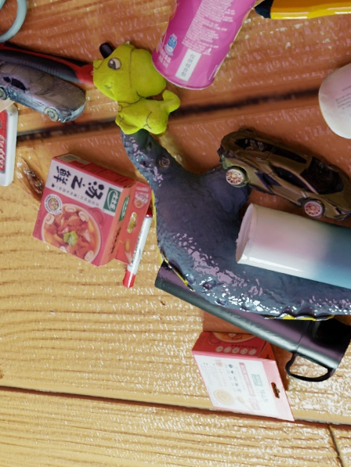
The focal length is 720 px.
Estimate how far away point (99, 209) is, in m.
0.885
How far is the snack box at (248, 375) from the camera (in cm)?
98.7
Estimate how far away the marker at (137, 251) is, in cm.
96.0
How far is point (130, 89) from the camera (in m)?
0.805
